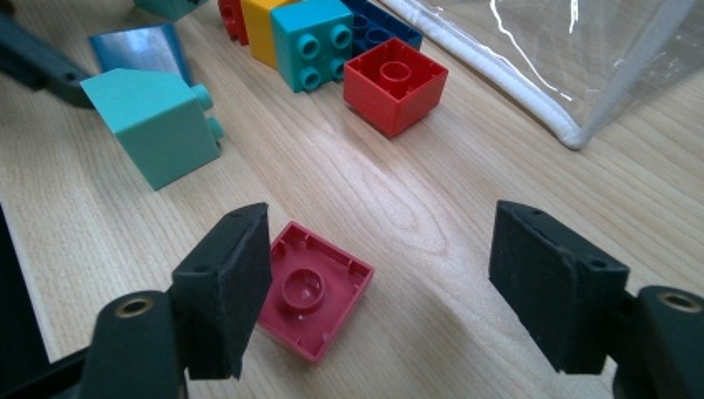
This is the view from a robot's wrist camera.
What width must the gripper clear to close on the crimson block seen at column 394, row 78? [centimeters] Reply in plain English.
The width across the crimson block seen at column 394, row 78 works out to 3.8 centimetres.
Length of the straight line joining the crimson block seen at column 394, row 78 and the light blue brick seen at column 311, row 24? [centimeters] Reply in plain English.
The vector from the crimson block seen at column 394, row 78 to the light blue brick seen at column 311, row 24 has a length of 4.2 centimetres.
